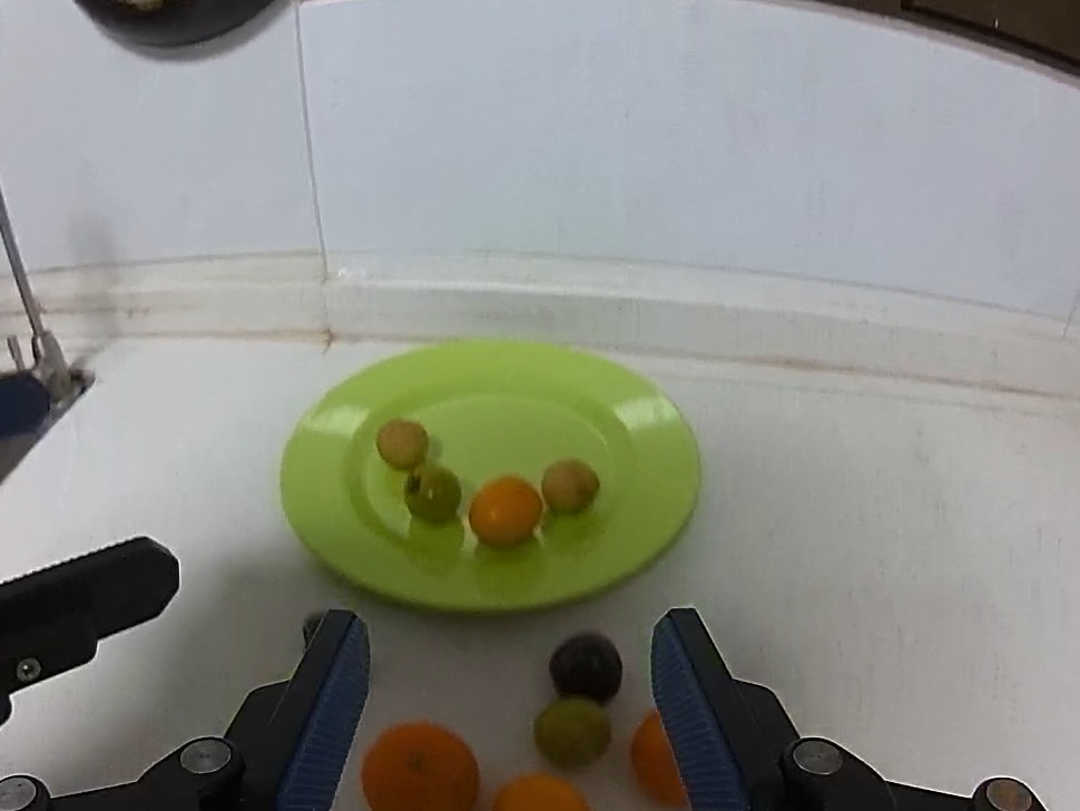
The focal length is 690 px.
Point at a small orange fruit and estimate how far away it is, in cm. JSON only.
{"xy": [422, 777], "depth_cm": 19.7}
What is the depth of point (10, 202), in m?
0.46
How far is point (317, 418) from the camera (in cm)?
37.4
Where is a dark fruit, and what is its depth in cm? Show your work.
Pixel: (583, 666)
Endpoints: (551, 659), (622, 673)
Size in the image = √((622 − 551)² + (673 − 659)²) = 72 px
Actual size ≈ 2.7 cm
Distance = focal length × actual size / size in the image = 690 × 2.7 / 72 = 25.9 cm
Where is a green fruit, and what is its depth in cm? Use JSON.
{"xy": [570, 732], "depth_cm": 21.9}
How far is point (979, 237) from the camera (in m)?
0.38
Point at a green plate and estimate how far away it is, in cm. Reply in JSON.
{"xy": [497, 410], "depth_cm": 39.7}
